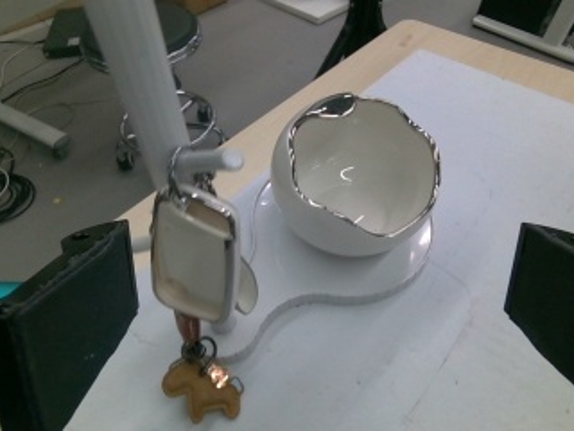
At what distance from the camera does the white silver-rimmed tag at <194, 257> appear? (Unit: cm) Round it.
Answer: 18 cm
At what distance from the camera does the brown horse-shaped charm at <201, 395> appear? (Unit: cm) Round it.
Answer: 27 cm
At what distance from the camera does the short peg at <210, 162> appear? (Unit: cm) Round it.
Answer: 13 cm
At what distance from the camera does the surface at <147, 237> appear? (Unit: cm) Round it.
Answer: 18 cm
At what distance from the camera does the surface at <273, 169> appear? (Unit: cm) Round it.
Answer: 30 cm
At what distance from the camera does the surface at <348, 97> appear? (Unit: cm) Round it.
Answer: 29 cm
